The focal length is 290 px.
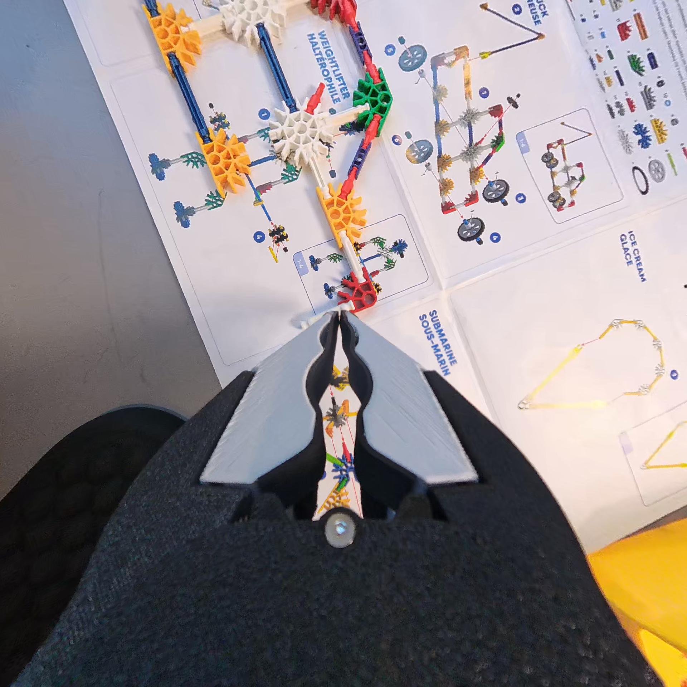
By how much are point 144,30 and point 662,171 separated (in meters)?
0.338

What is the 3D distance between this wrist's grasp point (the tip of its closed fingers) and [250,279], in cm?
6.3

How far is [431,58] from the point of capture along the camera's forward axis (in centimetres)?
18.2

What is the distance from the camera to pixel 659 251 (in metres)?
0.191

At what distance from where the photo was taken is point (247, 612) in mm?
42

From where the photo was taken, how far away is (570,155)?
189 millimetres

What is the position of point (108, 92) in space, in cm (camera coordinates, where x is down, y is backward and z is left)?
(-14.5, -16.6, 13.5)

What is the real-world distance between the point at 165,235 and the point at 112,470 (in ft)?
0.427

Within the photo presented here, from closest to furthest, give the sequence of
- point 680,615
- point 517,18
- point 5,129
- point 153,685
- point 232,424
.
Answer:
1. point 153,685
2. point 232,424
3. point 680,615
4. point 5,129
5. point 517,18

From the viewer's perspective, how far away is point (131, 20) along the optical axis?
168 mm

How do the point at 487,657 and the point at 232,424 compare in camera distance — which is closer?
the point at 487,657

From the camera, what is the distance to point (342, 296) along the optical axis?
0.568 feet

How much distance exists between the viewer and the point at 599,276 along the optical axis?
0.616 ft

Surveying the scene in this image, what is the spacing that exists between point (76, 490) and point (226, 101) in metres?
0.229

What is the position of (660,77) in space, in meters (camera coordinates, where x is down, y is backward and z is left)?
(-0.179, -0.194, -0.213)

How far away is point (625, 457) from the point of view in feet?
0.608

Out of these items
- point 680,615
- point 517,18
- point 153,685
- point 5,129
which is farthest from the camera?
point 517,18

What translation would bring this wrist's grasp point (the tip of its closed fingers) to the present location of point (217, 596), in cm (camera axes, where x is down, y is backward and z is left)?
(5.3, 10.9, 1.9)

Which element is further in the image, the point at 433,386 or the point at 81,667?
the point at 433,386

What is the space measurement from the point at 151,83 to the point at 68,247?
0.107 metres

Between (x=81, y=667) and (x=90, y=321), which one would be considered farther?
(x=90, y=321)

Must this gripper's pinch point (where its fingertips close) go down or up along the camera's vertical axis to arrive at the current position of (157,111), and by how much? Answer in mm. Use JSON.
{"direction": "up", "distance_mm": 121}

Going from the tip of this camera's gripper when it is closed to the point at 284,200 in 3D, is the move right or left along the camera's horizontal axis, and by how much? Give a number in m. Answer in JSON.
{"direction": "left", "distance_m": 0.036}

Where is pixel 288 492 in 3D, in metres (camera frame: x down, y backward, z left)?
(0.036, -0.069, 0.013)

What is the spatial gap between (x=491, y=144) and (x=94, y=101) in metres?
0.239

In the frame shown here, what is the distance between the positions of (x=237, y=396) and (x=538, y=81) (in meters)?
0.264

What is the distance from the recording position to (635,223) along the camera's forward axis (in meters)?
0.191
